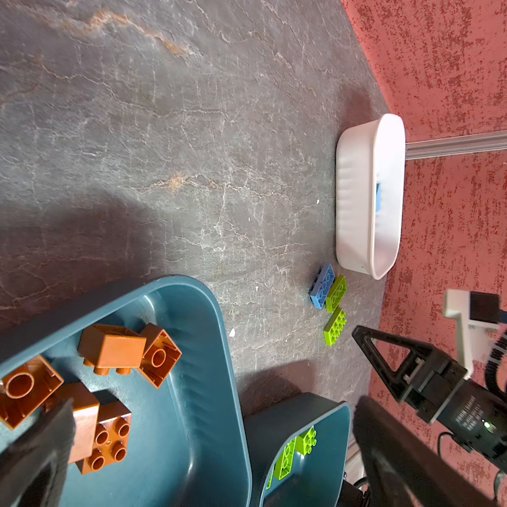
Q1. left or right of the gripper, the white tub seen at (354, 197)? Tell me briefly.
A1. Right for the white tub seen at (354, 197).

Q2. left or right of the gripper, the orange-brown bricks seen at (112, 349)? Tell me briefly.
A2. Left for the orange-brown bricks seen at (112, 349).

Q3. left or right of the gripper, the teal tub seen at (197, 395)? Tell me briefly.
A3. Left for the teal tub seen at (197, 395).

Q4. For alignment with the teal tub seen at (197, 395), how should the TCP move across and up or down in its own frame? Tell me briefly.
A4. You'd move 1.3 cm left and 13.4 cm down.

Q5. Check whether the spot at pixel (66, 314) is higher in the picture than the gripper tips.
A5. Yes.

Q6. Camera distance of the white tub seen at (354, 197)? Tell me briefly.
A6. It's 44.9 cm away.

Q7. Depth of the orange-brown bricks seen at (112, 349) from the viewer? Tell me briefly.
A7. The depth is 18.1 cm.

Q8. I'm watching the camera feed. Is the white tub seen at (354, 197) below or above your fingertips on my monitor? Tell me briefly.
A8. The white tub seen at (354, 197) appears above the fingertips in the image.

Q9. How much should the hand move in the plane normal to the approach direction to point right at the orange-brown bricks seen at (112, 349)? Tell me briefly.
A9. Go 6.3 cm left and 4.5 cm down.

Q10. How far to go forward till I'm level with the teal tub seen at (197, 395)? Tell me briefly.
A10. Approx. 11.3 cm.

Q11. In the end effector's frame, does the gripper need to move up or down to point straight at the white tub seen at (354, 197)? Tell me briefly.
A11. Move down.

